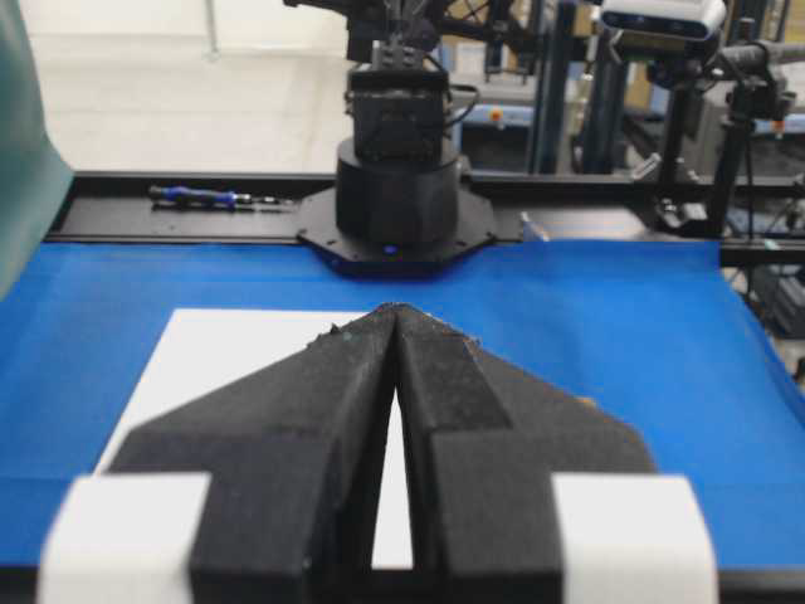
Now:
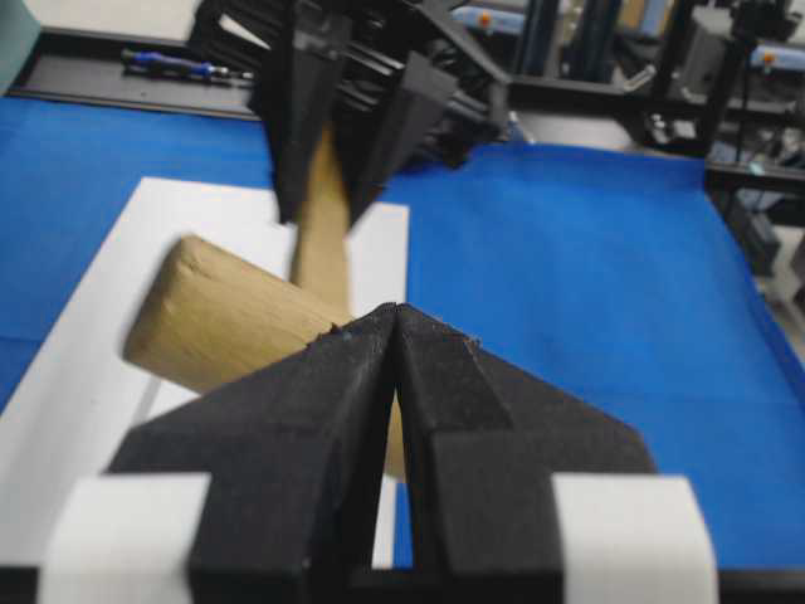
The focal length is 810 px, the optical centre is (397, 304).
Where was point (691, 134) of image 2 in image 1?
[702, 215]
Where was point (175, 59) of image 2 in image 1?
[200, 191]
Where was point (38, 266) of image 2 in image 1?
[80, 405]
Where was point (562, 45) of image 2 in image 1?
[572, 134]
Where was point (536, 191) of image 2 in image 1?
[554, 287]
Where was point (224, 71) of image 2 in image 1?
[247, 197]
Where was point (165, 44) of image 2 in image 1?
[190, 177]
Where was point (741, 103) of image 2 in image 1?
[747, 181]
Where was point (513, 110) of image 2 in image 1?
[525, 210]
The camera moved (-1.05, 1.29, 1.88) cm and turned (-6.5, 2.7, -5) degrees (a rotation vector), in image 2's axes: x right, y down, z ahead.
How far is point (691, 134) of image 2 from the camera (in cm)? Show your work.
Match in image 1: (702, 215)
Lens distortion: small
With the camera's turn undone = (702, 215) rotated by (6.5, -2.7, 5) degrees = (675, 148)
Parallax in x = 675 − 691 = -16 px
Pixels from centre = 675 − 397 = 278 px
Depth = (focal length × move right − pixels from centre × move ahead) ÷ parallax = (810 × (-1.05) − 278 × 1.88) ÷ (-16) = (-850.5 − 522.64) ÷ (-16) = -1373.14 ÷ (-16) = 85.8 cm
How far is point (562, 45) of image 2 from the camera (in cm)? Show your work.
Match in image 1: (572, 134)
Lens distortion: small
With the camera's turn undone = (572, 134) rotated by (6.5, -2.7, 5) degrees = (555, 52)
Parallax in x = 555 − 562 = -7 px, too small to triangulate
Estimated depth ≈ 221.6 cm
